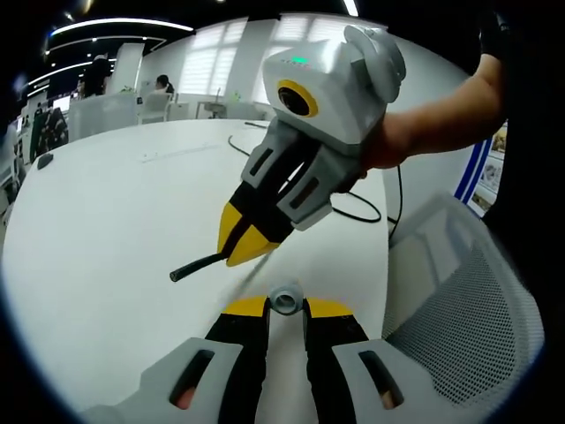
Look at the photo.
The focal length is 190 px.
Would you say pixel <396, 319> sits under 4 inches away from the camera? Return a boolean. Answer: false
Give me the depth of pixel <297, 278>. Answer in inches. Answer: 8.5
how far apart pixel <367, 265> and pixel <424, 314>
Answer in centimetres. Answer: 12.4
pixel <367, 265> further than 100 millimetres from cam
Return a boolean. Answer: true
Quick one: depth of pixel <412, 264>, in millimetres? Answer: 279
